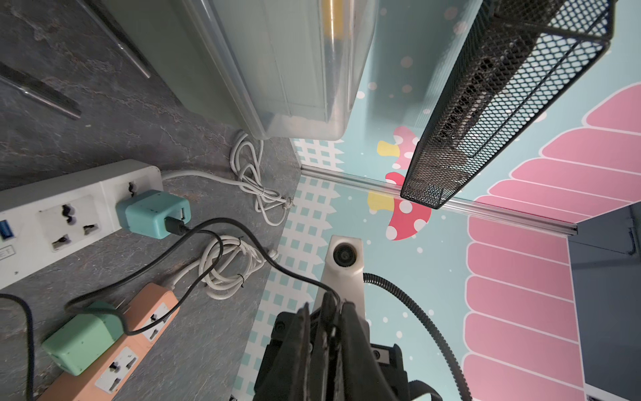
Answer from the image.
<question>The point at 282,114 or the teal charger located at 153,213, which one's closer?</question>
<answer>the teal charger located at 153,213</answer>
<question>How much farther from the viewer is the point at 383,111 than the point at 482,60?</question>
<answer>It's 336 millimetres deeper.</answer>
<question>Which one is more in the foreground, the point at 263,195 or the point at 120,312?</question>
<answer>The point at 120,312 is nearer.</answer>
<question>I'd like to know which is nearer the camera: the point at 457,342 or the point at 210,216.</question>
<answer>It's the point at 210,216.</answer>
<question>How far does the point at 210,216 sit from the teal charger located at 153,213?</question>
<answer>Around 194 millimetres.</answer>
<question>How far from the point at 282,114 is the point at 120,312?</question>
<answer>It's about 270 millimetres.</answer>
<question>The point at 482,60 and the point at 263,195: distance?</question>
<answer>They're about 434 millimetres apart.</answer>
